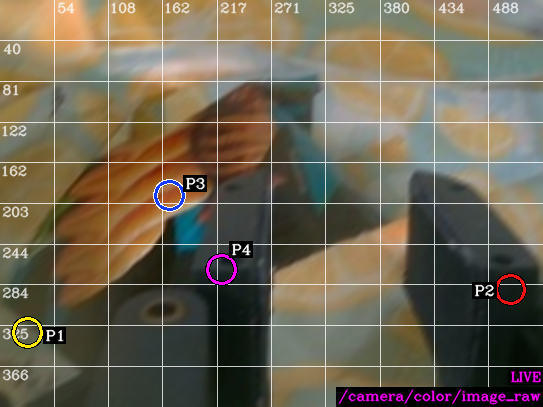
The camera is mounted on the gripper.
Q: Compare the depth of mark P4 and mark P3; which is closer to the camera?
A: mark P4
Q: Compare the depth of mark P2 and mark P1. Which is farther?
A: mark P1
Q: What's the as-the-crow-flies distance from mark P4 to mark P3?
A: about 11 centimeters
